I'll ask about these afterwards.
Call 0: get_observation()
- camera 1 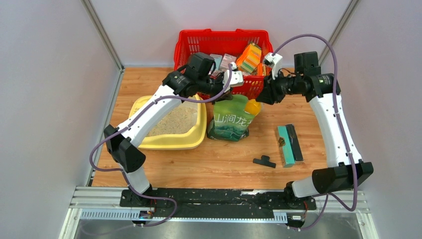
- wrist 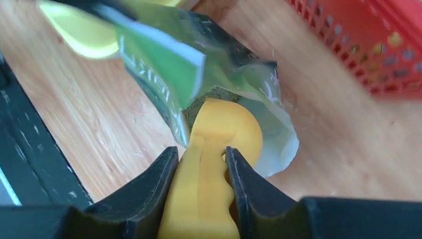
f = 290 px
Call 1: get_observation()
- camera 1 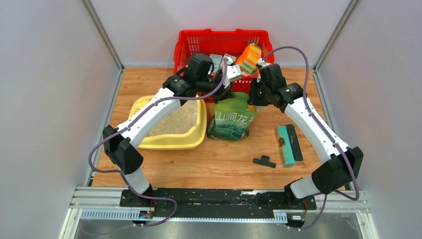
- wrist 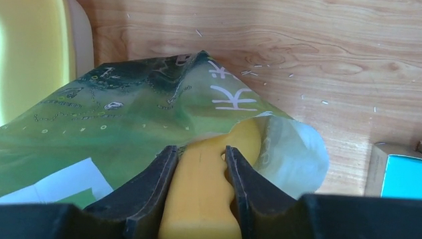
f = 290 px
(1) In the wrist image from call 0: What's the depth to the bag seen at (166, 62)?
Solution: 0.179 m.
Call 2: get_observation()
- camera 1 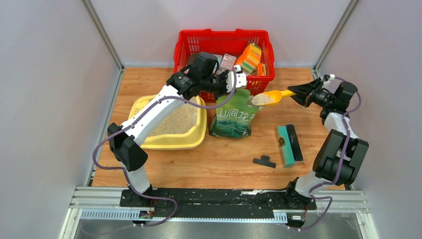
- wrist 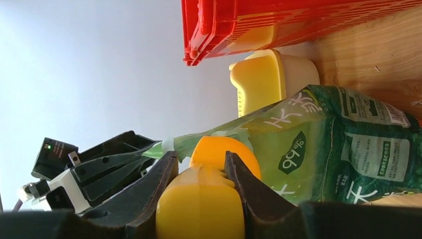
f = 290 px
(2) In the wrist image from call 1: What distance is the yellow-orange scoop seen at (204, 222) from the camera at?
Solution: 0.080 m.
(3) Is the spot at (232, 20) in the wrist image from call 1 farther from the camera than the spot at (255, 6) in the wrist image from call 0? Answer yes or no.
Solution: No.
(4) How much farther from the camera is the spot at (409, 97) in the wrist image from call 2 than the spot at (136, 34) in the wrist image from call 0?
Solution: 0.159 m.
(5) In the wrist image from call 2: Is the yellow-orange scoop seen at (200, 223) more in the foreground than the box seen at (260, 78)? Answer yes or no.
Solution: Yes.
